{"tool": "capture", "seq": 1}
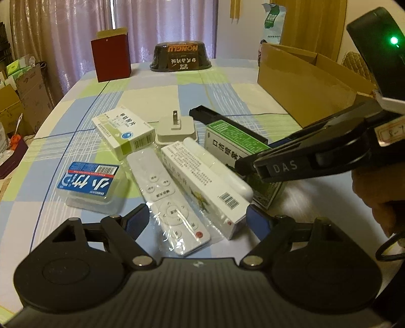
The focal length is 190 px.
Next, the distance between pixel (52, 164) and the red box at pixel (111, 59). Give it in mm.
approx. 381mm
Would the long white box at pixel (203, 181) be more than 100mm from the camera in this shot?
yes
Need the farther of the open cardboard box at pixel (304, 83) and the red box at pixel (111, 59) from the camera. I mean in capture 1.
the red box
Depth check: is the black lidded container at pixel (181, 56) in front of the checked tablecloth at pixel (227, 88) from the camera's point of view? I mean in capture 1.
no
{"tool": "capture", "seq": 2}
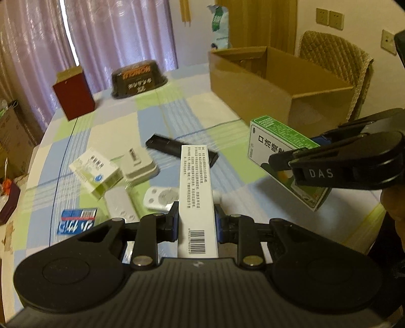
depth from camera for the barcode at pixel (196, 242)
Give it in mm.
approx. 113mm
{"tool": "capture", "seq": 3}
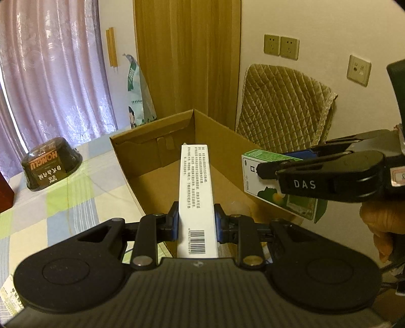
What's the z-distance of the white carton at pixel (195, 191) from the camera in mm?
approx. 143mm
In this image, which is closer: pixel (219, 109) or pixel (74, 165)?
pixel (74, 165)
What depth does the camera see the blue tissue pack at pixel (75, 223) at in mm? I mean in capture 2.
approx. 232mm
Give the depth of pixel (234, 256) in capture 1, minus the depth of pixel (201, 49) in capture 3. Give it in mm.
-506mm
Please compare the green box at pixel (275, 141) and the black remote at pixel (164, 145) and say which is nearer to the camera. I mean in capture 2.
the green box
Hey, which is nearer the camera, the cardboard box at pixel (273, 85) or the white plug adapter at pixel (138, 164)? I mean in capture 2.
the cardboard box
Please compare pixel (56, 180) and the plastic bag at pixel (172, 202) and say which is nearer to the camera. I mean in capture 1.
the plastic bag at pixel (172, 202)
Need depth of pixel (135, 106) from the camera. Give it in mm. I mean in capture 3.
approx. 484mm
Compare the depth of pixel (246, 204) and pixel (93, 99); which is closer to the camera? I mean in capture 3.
pixel (246, 204)
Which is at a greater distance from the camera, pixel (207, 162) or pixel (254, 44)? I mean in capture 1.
pixel (254, 44)
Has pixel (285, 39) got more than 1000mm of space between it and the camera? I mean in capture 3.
no
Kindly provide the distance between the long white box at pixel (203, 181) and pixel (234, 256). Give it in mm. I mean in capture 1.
approx. 82mm
